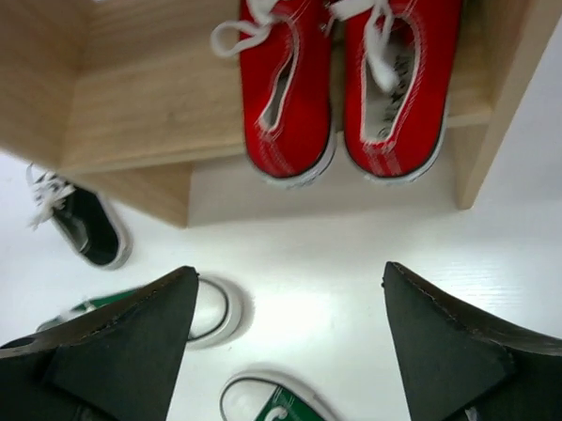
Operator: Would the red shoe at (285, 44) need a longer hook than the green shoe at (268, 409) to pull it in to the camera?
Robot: No
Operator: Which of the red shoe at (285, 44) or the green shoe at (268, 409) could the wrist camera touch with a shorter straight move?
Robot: The red shoe
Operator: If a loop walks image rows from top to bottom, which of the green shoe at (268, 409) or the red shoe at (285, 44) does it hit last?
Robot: The green shoe
